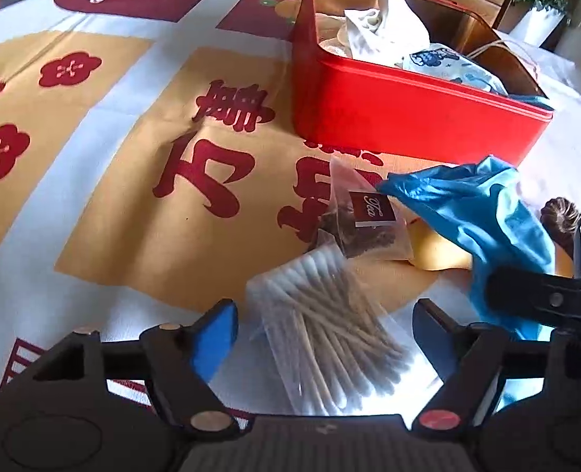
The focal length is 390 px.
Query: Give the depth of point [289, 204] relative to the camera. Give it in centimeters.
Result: Somewhere near 20.6 centimeters.
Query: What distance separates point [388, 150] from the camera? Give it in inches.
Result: About 9.5 inches from the camera.
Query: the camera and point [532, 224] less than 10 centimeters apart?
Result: No.
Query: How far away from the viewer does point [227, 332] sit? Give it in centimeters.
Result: 13.0 centimeters or so.
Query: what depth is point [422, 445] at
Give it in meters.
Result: It's about 0.053 meters away.
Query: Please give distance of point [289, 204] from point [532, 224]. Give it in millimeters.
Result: It comes to 121 millimeters.
